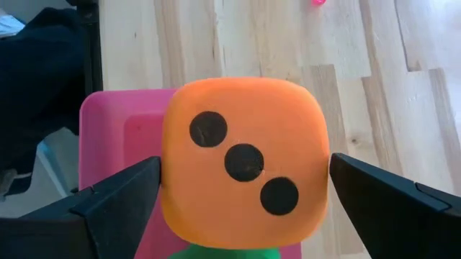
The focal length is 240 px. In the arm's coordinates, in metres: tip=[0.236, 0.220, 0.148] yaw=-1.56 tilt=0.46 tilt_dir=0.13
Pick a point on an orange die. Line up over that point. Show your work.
Orange die: at (243, 167)
Going straight down, the gripper lands at: (252, 167)
Offset right in the picture ≈ -0.004 m
Offset up in the picture ≈ 0.001 m
Picture right, in the arm's axes = (cos(yaw), sin(yaw)) = (cos(-1.56), sin(-1.56)) = (0.011, -1.000)
Picture up, in the arm's axes = (-sin(yaw), cos(yaw)) = (1.000, 0.011)
Move = offset right × picture right + offset up × picture up = -0.004 × (0.011, -1.000) + 0.001 × (1.000, 0.011) = (0.001, 0.004) m
New position = tip + move = (0.236, 0.220) + (0.001, 0.004) = (0.237, 0.224) m
Distance to move = √(0.001² + 0.004²) = 0.004 m
Lined up to begin with (within 0.02 m)? 0.004 < 0.02, so yes
